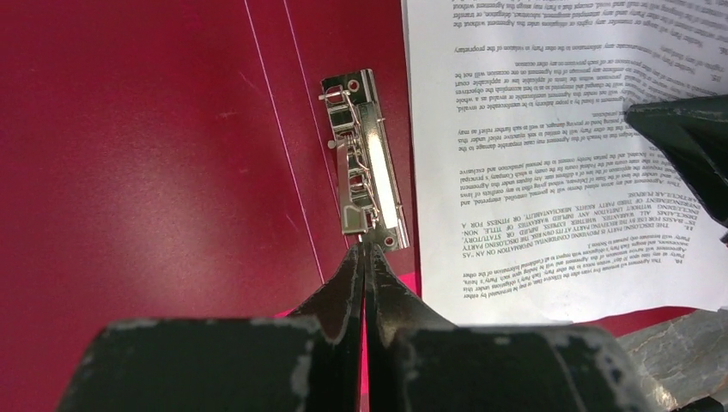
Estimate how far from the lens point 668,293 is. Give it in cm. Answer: 25.9 centimeters
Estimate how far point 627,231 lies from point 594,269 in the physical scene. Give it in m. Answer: 0.033 meters
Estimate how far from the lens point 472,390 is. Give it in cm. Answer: 3.0 centimeters
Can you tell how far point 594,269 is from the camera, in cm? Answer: 24.5 centimeters
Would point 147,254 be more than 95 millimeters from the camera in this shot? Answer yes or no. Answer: yes
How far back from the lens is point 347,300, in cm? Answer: 9.0 centimeters
